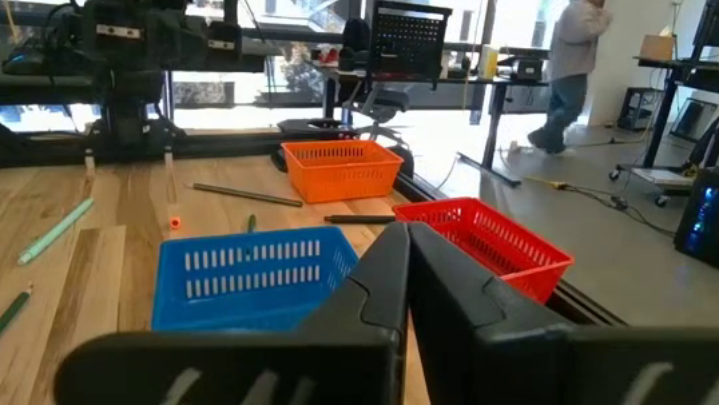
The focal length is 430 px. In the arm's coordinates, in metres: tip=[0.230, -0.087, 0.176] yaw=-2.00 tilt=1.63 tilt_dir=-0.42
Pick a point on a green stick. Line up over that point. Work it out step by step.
Green stick: pixel (7, 317)
Going straight down, the gripper lands: below the picture
Gap right in the picture ≈ -0.267 m
Gap up in the picture ≈ 0.176 m
Picture right, in the arm's axes = (cos(yaw), sin(yaw)) = (cos(-2.00), sin(-2.00)) = (-0.416, -0.909)
Picture up, in the arm's axes = (-sin(yaw), cos(yaw)) = (0.909, -0.416)
Move = gap right * picture right + gap up * picture up = -0.267 * (-0.416, -0.909) + 0.176 * (0.909, -0.416) = (0.271, 0.169) m
New position = tip + move = (0.230, -0.087) + (0.271, 0.169) = (0.501, 0.082) m
Length of the move = sqrt(0.271^2 + 0.169^2) = 0.319 m
Already lined up (within 0.02 m)? 0.319 >= 0.02, so no
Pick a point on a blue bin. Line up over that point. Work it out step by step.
Blue bin: pixel (242, 282)
Going straight down, the gripper lands: below the picture
Gap right in the picture ≈ -0.104 m
Gap up in the picture ≈ 0.228 m
Picture right, in the arm's axes = (cos(yaw), sin(yaw)) = (cos(-2.00), sin(-2.00)) = (-0.416, -0.909)
Picture up, in the arm's axes = (-sin(yaw), cos(yaw)) = (0.909, -0.416)
Move = gap right * picture right + gap up * picture up = -0.104 * (-0.416, -0.909) + 0.228 * (0.909, -0.416) = (0.251, 0.000) m
New position = tip + move = (0.230, -0.087) + (0.251, 0.000) = (0.481, -0.087) m
Length of the move = sqrt(0.251^2 + 0.000^2) = 0.251 m
Already lined up (within 0.02 m)? 0.251 >= 0.02, so no
